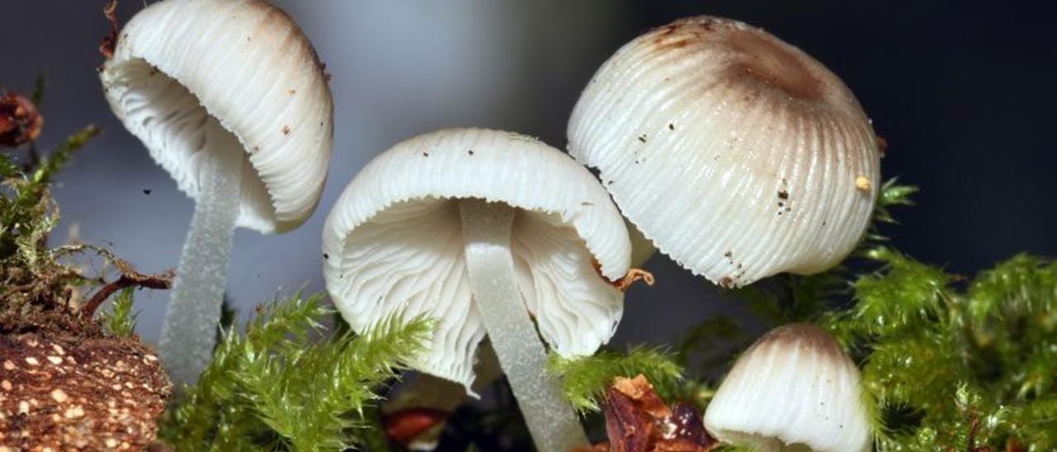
<question>Estimate the true distance between the mushroom @ (731, 150) and point (278, 145).
(1) 0.027 metres (2) 0.006 metres (3) 0.003 metres (4) 0.012 metres</question>
<answer>(1)</answer>
<question>I need the actual distance from point (38, 345) to point (16, 210), not the on-screen one.
(1) 0.021 metres (2) 0.011 metres (3) 0.077 metres (4) 0.040 metres</question>
<answer>(2)</answer>
<question>Give me the range from the camera to the mushroom @ (731, 150).
(1) 0.058 metres (2) 0.108 metres (3) 0.201 metres (4) 0.375 metres</question>
<answer>(2)</answer>
<question>Where along the depth axis is point (38, 345), counting from the camera?
(1) 0.053 metres (2) 0.171 metres (3) 0.095 metres (4) 0.029 metres</question>
<answer>(3)</answer>
<question>How far is point (16, 210) from me, looking through this camera?
(1) 0.010 metres (2) 0.047 metres (3) 0.102 metres (4) 0.022 metres</question>
<answer>(3)</answer>
<question>Estimate how far from the lens point (757, 225) is.
(1) 0.109 metres (2) 0.206 metres</question>
<answer>(1)</answer>
